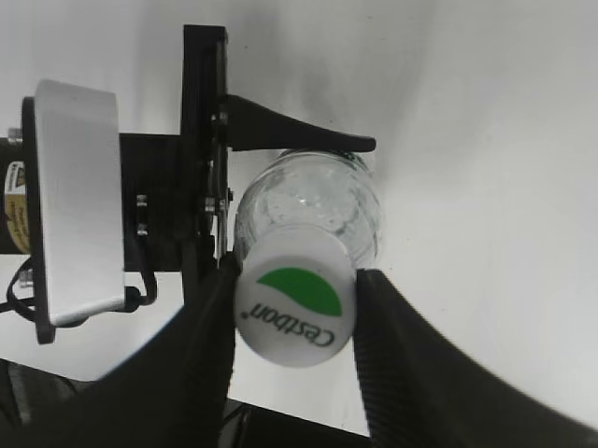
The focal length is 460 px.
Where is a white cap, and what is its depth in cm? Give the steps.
Pixel: (295, 287)
Edges: (295, 226), (295, 366)
Size in pixels = 366 - 226 = 140 px
Actual size ~ 3.7 cm
Depth = focal length * actual size / size in pixels = 460 * 3.7 / 140 = 12.2 cm
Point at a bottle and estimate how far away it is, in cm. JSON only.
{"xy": [295, 235], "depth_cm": 12.1}
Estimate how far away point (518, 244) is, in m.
0.28
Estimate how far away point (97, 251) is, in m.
0.15
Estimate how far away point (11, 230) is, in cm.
21.4
